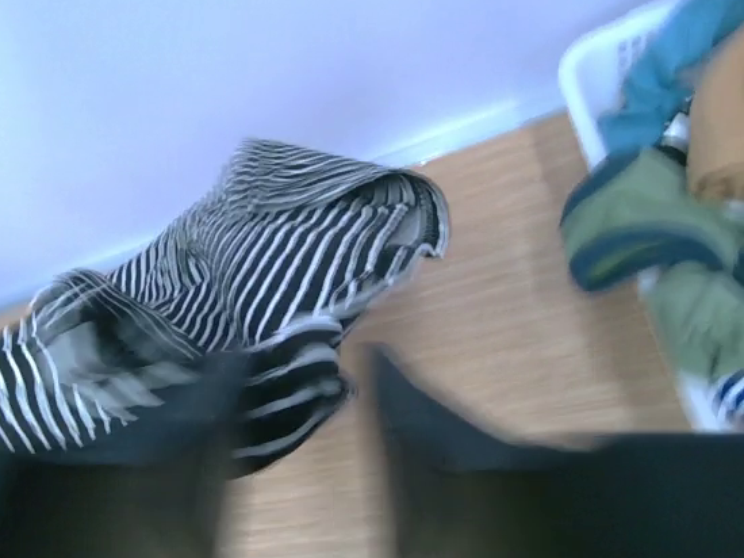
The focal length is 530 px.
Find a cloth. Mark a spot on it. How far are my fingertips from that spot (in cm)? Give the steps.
Where the fingertips would meet: at (304, 354), depth ≈ 14.9 cm
Cloth: at (659, 80), depth ≈ 37.6 cm
Forward = object depth - fingertip depth = 37.6 - 14.9 = 22.7 cm
Right of the fingertips ≈ 25.0 cm
Down from the fingertips ≈ -16.9 cm
Straight-line distance = sqrt(forward^2 + right^2 + down^2) = sqrt(22.7^2 + 25.0^2 + (-16.9)^2) = 37.8 cm
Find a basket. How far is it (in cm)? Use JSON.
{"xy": [593, 67], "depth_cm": 40.3}
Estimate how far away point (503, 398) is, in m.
0.441
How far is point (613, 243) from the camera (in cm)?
33.0
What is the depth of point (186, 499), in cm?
8.2
